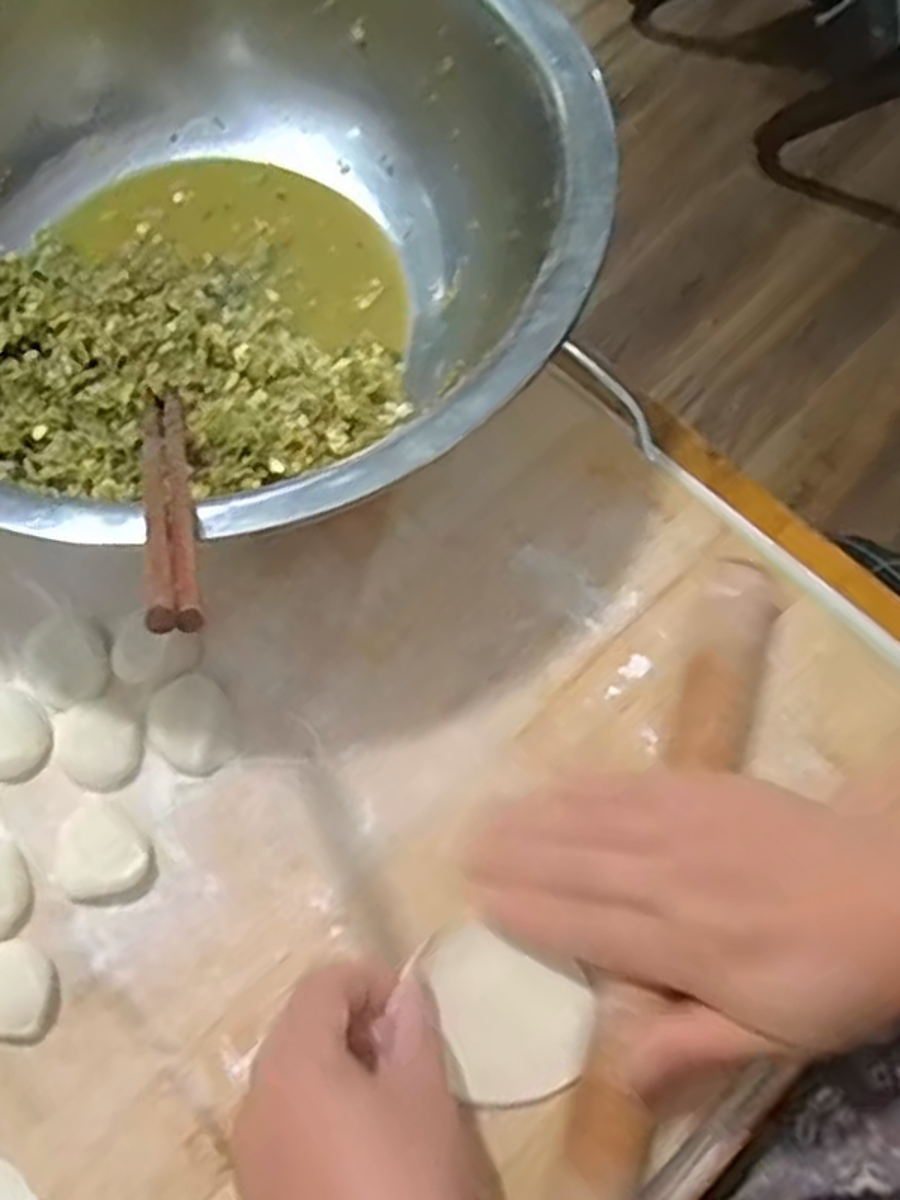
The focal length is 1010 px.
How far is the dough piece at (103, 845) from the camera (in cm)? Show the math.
Opposite edges: (99, 799), (99, 905)
True span: about 4.2 cm
Apparent span = 905 - 799 = 106 px
Distance = focal length * true span / apparent span = 1010 * 4.2 / 106 = 40.0 cm
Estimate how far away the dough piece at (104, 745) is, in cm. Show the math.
Opposite edges: (99, 699), (99, 793)
True span: about 3.9 cm
Apparent span = 793 - 699 = 94 px
Distance = focal length * true span / apparent span = 1010 * 3.9 / 94 = 41.9 cm
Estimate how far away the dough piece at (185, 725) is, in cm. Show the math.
Opposite edges: (193, 672), (193, 777)
True span: about 4.4 cm
Apparent span = 777 - 672 = 105 px
Distance = focal length * true span / apparent span = 1010 * 4.4 / 105 = 42.3 cm
